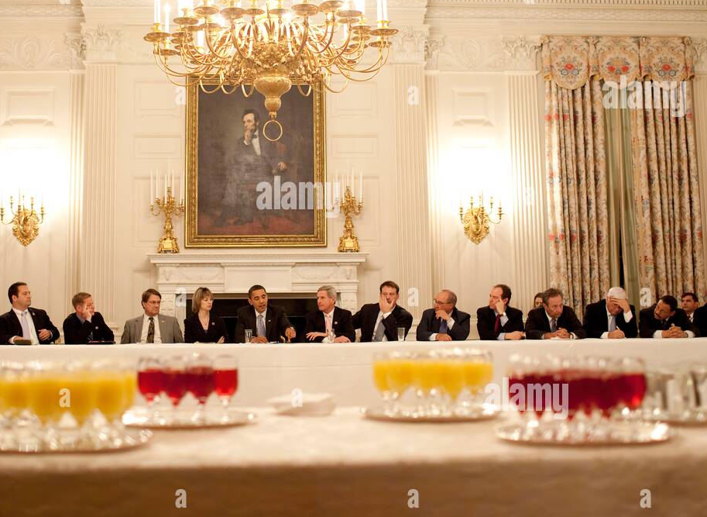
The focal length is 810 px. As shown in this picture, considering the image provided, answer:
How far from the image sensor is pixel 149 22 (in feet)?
28.3

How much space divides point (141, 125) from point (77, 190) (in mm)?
997

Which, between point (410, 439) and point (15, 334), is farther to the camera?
point (15, 334)

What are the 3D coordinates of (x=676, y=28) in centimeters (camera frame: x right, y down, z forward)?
(375, -268, 962)

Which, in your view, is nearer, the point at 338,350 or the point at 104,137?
the point at 338,350

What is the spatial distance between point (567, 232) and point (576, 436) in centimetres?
803

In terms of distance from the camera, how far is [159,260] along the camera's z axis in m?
8.33

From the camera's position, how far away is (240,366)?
177 inches

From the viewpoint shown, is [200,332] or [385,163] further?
[385,163]

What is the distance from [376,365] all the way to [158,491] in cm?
70

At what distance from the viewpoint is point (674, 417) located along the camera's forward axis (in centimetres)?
163

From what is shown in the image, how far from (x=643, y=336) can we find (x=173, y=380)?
6.27m

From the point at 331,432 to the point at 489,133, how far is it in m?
8.07

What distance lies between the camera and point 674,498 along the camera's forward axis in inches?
52.6

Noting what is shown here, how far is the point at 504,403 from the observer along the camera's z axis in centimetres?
422

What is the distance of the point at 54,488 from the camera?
3.99ft

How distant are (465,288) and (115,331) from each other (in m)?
3.80

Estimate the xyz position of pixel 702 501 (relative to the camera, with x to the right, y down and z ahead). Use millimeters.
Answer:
(555, 387, 1342)

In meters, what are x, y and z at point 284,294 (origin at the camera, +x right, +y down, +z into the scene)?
(-0.74, 0.39, 8.62)

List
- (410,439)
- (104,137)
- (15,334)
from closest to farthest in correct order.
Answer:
(410,439) → (15,334) → (104,137)

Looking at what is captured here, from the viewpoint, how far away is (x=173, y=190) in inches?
339

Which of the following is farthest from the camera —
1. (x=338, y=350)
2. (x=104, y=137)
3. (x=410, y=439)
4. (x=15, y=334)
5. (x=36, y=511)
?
(x=104, y=137)

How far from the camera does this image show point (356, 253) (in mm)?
8603
